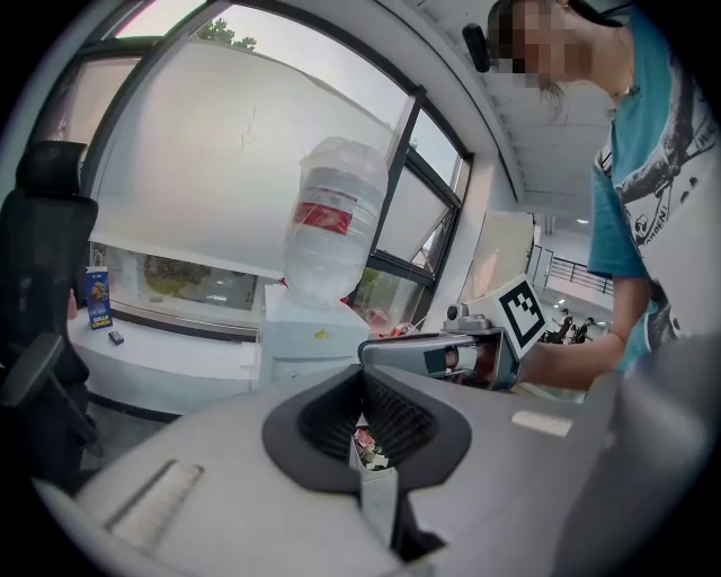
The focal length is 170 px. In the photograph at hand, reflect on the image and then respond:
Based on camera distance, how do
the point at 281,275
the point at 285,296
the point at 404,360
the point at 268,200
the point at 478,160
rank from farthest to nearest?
the point at 478,160
the point at 281,275
the point at 268,200
the point at 285,296
the point at 404,360

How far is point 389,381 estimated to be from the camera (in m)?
0.079

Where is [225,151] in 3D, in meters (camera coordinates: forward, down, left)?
(0.558, -0.645, 0.664)

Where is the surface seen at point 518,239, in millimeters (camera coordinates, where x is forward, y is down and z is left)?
(1061, -363, -1254)

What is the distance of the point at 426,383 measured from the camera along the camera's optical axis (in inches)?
2.83

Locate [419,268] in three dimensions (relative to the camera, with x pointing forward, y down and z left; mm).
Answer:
(1433, -137, -493)

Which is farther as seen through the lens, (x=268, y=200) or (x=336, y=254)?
(x=268, y=200)

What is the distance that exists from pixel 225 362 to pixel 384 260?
43.66 inches

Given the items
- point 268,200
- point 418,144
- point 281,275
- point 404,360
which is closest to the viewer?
point 404,360

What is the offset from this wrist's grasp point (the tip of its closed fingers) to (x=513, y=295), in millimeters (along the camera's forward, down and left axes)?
(20, -43, -134)

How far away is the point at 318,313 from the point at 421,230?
54.07 inches

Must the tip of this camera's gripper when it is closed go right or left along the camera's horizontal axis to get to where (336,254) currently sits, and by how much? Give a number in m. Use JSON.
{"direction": "left", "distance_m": 0.074}

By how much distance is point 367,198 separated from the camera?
40.8 cm

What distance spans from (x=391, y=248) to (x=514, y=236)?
1.046m

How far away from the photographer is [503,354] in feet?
0.384

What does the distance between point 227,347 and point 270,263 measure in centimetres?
50.7

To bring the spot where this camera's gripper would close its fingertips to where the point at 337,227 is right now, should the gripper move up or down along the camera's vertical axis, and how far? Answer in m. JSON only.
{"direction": "up", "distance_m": 0.191}

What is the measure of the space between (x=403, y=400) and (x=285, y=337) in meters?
0.364

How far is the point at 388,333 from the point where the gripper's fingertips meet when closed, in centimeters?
154.3

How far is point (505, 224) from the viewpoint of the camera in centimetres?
115.8

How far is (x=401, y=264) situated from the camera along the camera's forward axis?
1.288 m

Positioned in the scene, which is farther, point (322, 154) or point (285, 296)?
point (285, 296)

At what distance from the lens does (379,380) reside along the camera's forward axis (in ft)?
0.276

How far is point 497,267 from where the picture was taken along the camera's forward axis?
3.871ft

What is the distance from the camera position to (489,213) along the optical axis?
1280mm

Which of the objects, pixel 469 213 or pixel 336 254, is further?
pixel 469 213

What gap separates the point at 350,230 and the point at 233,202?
0.709m
